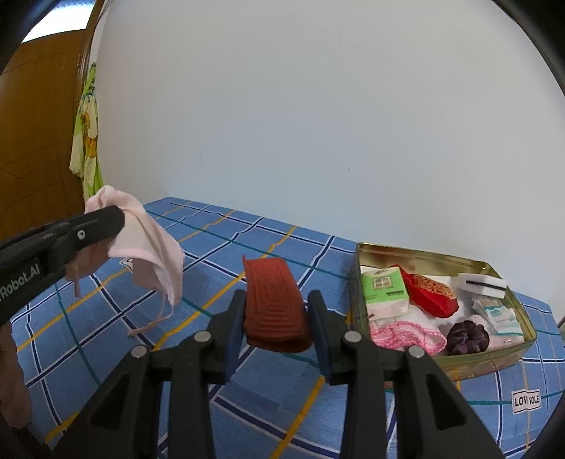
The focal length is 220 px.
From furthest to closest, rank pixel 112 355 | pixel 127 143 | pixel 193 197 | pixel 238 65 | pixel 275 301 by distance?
1. pixel 127 143
2. pixel 193 197
3. pixel 238 65
4. pixel 112 355
5. pixel 275 301

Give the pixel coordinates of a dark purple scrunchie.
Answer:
(466, 337)

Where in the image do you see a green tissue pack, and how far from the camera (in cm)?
(383, 290), 17.9 cm

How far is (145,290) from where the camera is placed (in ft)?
0.788

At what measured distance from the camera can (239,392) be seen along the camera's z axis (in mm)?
141

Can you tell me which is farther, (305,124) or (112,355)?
(305,124)

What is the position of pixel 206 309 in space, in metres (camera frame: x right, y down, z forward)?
(-0.077, 0.076, 0.223)

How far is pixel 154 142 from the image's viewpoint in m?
0.546

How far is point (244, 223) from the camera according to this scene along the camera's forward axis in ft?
1.375

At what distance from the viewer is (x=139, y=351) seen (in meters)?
0.060

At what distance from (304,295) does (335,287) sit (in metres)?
0.043

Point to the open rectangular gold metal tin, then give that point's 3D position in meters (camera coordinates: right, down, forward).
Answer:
[420, 252], at (0.201, 0.016, 0.253)

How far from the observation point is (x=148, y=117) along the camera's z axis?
1.702 ft

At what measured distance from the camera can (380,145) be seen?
0.948 ft

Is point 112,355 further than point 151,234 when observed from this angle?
Yes

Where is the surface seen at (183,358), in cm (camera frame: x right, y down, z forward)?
(-3.1, 4.0, 6.1)

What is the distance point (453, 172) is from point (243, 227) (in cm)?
38.3

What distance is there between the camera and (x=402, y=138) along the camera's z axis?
266mm

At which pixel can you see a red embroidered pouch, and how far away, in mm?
(431, 293), 166 mm

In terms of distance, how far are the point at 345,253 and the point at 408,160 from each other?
0.599 ft

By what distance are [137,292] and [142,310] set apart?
37mm
